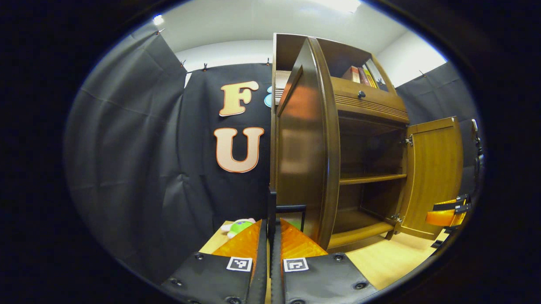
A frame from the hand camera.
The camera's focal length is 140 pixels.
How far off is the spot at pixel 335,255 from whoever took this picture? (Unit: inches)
About 2.3 inches
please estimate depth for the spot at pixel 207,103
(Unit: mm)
About 937 millimetres
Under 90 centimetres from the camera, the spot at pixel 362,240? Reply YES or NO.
YES
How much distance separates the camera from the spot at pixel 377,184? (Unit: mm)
About 590 millimetres
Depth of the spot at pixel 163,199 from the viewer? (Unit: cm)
About 58.2 centimetres
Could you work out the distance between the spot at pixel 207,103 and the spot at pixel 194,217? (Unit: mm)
About 946 millimetres
